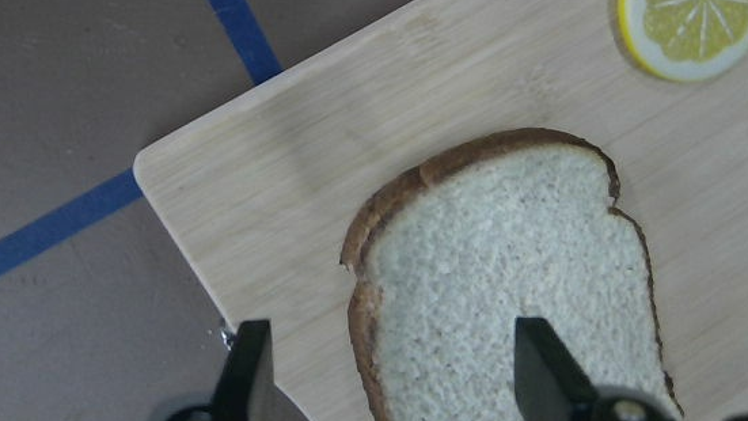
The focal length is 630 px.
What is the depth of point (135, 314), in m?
0.206
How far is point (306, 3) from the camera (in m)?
0.198
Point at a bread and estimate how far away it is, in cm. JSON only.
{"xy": [502, 230], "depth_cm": 20.0}
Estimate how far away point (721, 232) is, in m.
0.237
